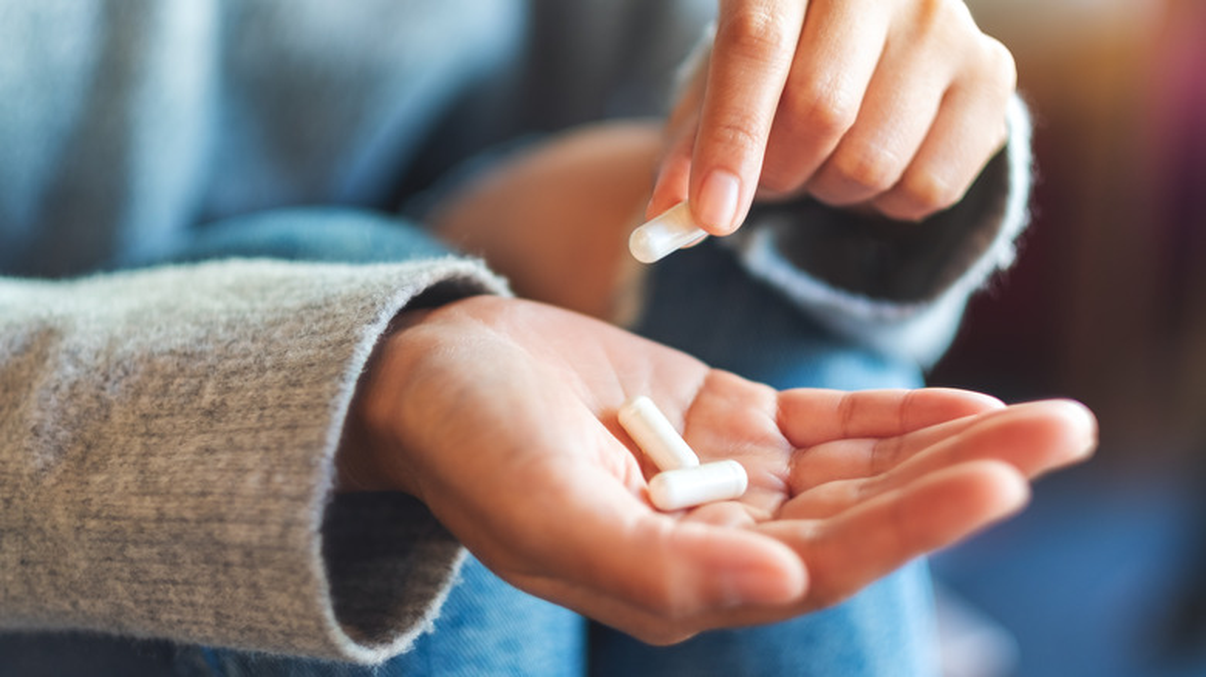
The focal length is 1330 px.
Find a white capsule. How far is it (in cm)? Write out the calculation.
Location: (698, 486)
Edge pixels: (650, 493), (746, 476)
Size in the image = sqrt((746 - 650)^2 + (493 - 476)^2) = 97 px
Physical size ≈ 2.0 cm
Distance = focal length * physical size / size in the image = 1330 * 2.0 / 97 = 27.4 cm
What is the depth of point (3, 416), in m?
0.301
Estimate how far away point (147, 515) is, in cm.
27.8
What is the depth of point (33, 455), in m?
0.291
